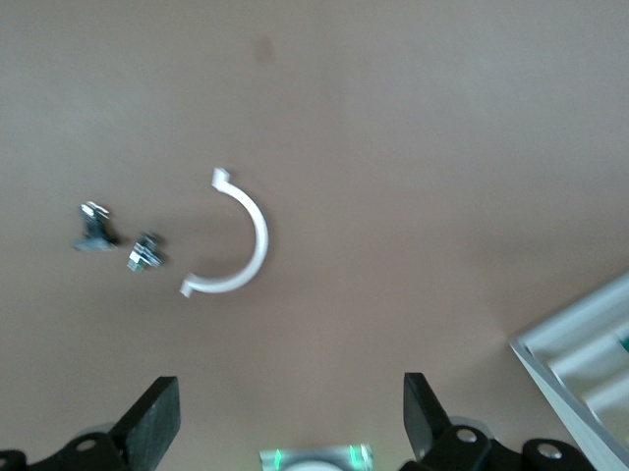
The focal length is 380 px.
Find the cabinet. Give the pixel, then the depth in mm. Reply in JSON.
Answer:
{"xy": [590, 358], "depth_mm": 496}

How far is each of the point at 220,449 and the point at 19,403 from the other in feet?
1.143

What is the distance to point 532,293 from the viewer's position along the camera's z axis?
1.875ft

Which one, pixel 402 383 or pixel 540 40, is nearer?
pixel 540 40

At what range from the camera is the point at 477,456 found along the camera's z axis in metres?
0.095

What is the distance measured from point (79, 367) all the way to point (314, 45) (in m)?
0.618

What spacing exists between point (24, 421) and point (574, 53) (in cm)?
101.4

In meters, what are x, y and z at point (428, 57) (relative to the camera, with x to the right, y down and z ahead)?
(0.143, -0.237, 0.491)

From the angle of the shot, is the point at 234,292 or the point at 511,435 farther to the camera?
the point at 511,435

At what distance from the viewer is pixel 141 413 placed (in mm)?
120

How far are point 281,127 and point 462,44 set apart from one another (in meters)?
0.257

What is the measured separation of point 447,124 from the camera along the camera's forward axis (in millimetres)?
512

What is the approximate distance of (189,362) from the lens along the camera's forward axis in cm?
61.5

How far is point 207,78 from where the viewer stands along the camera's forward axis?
0.503 metres

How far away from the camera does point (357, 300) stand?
0.581 metres

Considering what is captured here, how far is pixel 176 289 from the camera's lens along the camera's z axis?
58.2 centimetres

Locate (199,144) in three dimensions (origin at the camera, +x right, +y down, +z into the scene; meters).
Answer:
(-0.164, -0.132, 0.526)

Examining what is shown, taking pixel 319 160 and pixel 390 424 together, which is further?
pixel 390 424
